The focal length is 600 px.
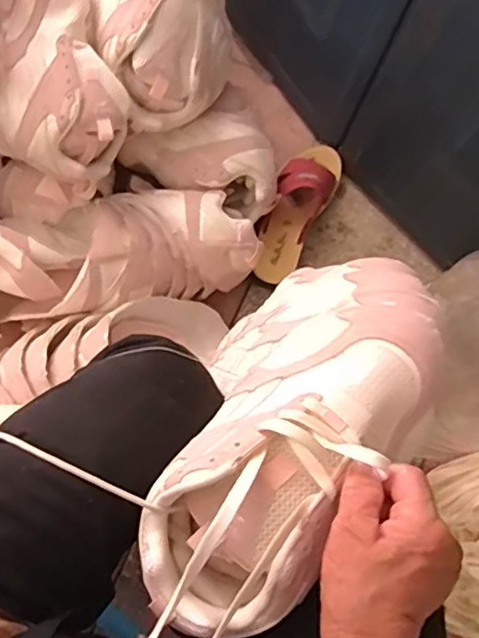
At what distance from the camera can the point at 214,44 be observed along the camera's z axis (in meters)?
0.751

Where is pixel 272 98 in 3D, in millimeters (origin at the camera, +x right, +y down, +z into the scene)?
(45, -330, 961)

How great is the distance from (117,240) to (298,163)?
323mm

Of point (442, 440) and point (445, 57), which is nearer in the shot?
point (445, 57)

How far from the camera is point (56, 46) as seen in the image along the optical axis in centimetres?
67.1

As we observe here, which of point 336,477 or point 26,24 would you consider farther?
point 26,24

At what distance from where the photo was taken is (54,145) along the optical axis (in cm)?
68.1

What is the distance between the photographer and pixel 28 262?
692 millimetres

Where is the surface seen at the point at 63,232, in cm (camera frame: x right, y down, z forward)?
(-23.7, -11.4, 80.1)

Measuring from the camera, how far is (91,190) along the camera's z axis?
2.408ft

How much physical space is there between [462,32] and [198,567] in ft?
1.965

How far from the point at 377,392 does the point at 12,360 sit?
0.492 meters

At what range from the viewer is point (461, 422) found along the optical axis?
819mm

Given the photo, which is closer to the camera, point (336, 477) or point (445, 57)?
point (336, 477)

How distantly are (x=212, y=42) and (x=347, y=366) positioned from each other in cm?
51.5

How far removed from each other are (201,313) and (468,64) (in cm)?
40.9

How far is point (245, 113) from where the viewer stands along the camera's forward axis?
812 millimetres

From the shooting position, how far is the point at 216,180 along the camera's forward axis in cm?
79.5

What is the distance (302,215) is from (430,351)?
1.747ft

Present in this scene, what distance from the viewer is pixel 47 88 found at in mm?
660

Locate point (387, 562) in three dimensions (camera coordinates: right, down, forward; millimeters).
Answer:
(74, 124, 302)

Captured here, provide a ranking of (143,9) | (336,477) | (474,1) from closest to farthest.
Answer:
(336,477), (474,1), (143,9)

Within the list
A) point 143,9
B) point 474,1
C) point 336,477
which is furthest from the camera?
point 143,9
